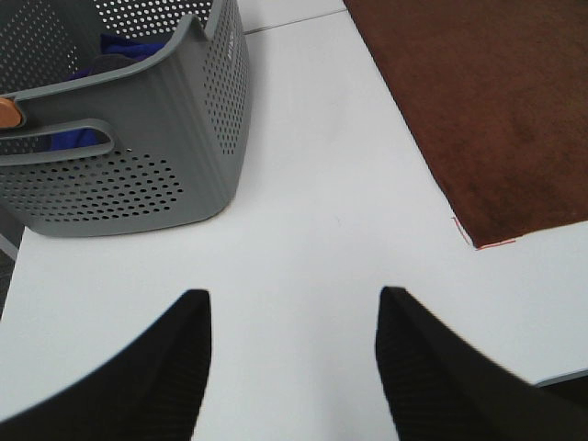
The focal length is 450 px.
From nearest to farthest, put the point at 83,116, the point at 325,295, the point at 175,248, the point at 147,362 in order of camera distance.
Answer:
the point at 147,362
the point at 83,116
the point at 325,295
the point at 175,248

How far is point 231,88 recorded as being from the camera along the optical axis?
0.486 meters

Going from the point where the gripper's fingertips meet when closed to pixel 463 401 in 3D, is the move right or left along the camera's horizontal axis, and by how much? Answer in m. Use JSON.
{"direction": "right", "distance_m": 0.026}

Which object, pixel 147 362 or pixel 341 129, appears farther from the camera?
pixel 341 129

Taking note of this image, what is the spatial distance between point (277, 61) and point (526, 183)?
1.201 feet

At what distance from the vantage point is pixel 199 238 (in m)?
0.461

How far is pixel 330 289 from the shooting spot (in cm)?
40.0

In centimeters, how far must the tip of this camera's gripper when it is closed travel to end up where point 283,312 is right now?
28.1

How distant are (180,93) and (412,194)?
0.241 m

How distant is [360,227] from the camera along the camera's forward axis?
1.435 ft

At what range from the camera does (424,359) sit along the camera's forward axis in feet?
0.283

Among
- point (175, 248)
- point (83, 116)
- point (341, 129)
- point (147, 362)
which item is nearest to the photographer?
point (147, 362)

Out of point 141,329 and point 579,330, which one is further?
point 141,329

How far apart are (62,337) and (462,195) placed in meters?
0.395

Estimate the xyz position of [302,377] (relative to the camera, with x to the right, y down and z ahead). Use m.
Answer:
(0.008, 0.138, 0.356)

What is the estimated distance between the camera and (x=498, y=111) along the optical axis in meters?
0.504

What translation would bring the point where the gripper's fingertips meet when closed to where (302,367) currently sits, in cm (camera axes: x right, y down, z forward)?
(0.8, 10.1, 24.0)

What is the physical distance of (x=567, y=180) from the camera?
1.415 ft

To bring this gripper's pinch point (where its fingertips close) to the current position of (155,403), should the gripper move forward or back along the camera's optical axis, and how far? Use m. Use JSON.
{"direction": "back", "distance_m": 0.045}

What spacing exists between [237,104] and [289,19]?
0.273m

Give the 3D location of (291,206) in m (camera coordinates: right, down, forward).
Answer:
(-0.001, 0.006, 0.468)

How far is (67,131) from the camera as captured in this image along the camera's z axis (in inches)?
13.90

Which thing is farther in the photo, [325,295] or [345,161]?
[345,161]

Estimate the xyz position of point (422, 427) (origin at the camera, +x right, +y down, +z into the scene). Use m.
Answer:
(0.025, 0.044, 0.088)

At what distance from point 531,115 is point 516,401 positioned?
493 mm

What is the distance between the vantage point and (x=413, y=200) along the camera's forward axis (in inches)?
17.60

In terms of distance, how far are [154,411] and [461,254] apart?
14.54 inches
